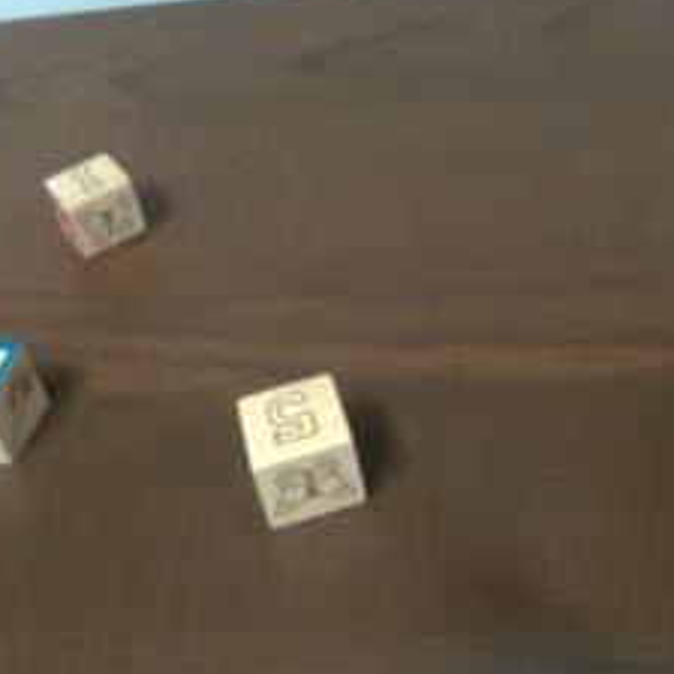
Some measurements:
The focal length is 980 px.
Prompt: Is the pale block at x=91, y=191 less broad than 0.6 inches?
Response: no

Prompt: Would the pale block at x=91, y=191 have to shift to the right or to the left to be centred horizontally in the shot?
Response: right

